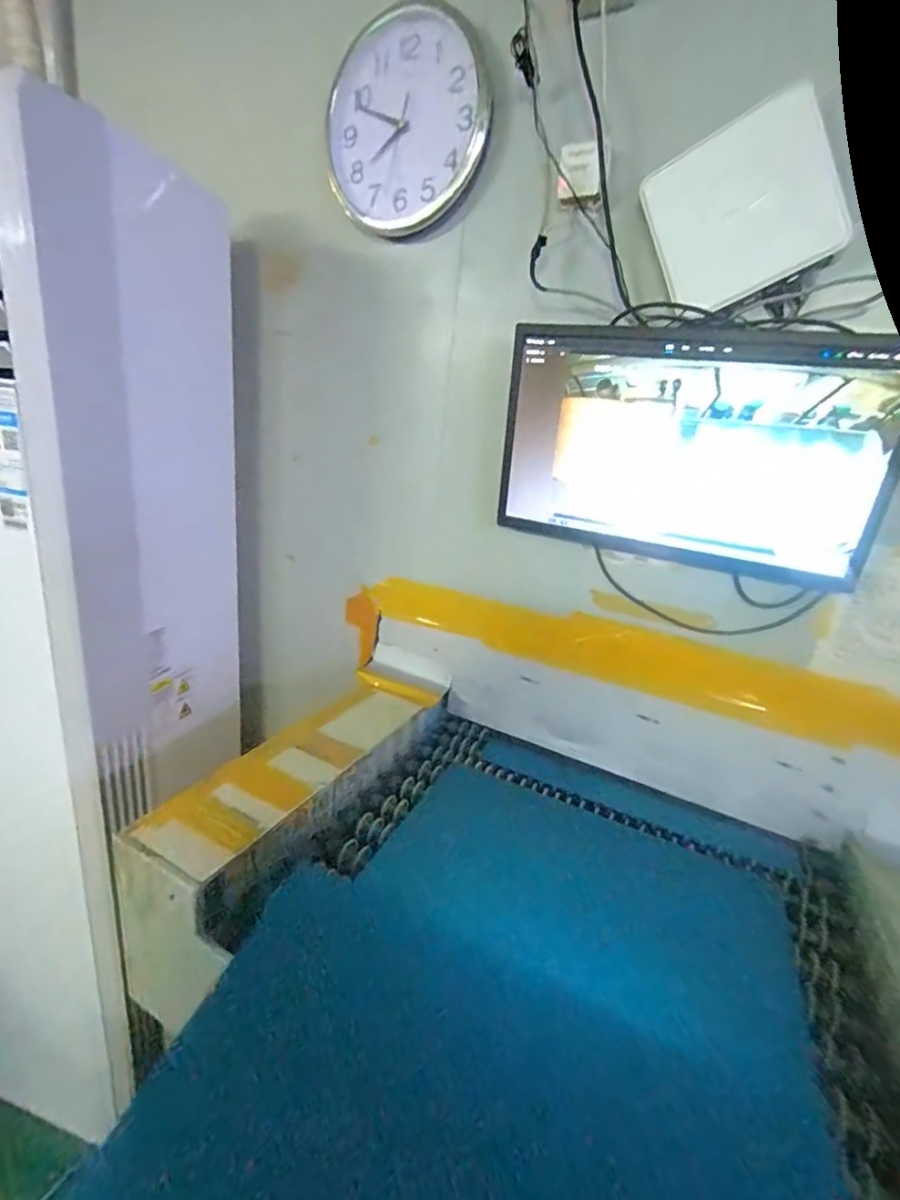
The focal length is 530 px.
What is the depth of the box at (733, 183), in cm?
64.1
